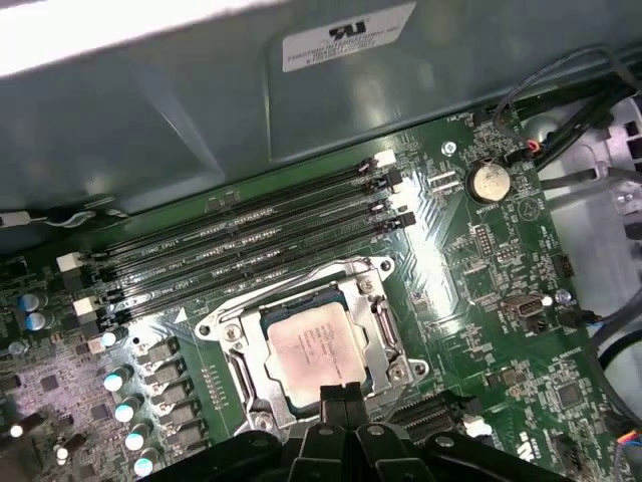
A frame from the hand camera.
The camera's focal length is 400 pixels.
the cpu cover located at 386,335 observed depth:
19.6 cm
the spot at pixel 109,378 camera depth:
17.9 cm
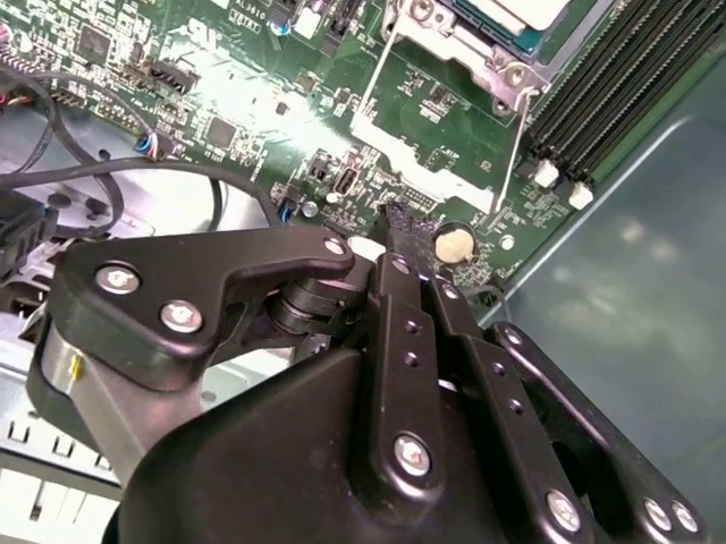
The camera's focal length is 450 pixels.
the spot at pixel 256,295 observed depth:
9.8 cm
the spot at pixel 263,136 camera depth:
20.2 cm
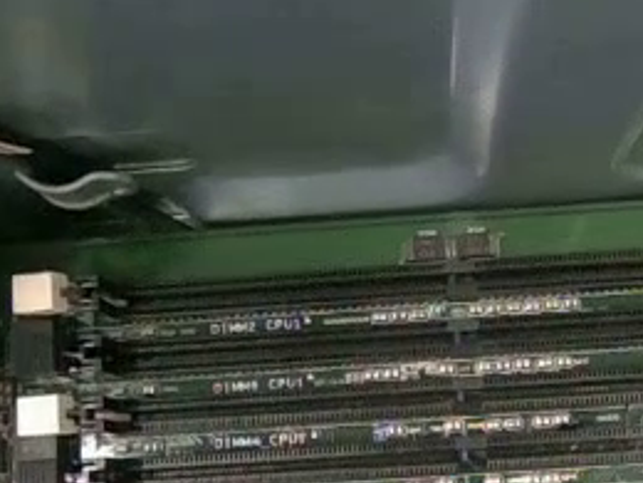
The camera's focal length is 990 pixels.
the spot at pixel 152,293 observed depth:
17.8 cm
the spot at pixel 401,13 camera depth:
11.4 cm
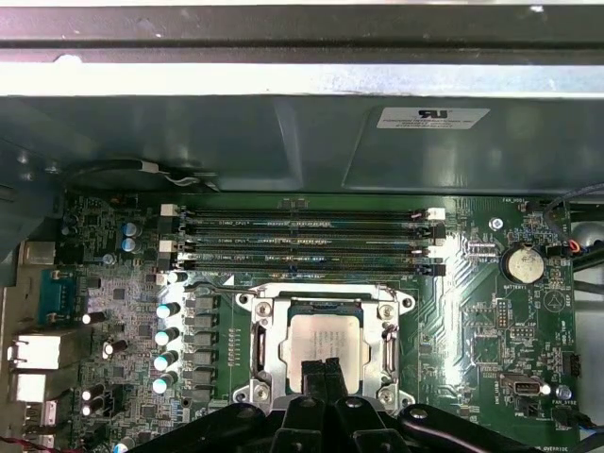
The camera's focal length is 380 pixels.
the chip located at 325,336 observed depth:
20.7 cm
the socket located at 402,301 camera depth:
21.6 cm
